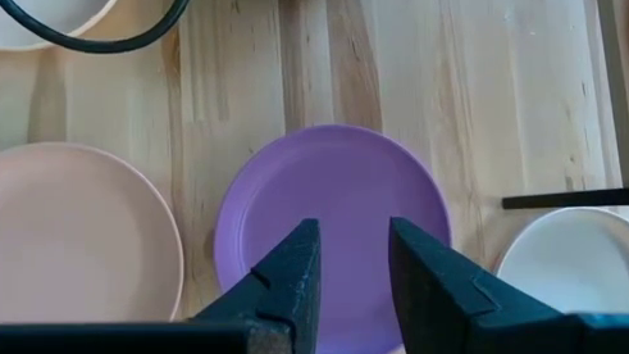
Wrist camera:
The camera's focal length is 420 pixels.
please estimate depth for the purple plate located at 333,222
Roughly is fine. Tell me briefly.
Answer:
I'd say 14 in.
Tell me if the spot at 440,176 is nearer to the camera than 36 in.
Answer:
yep
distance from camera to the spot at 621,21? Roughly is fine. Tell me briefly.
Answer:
About 10 in.
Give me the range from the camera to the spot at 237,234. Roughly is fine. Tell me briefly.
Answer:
Maybe 14 in.
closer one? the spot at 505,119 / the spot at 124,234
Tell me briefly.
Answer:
The spot at 124,234, by the look of it.
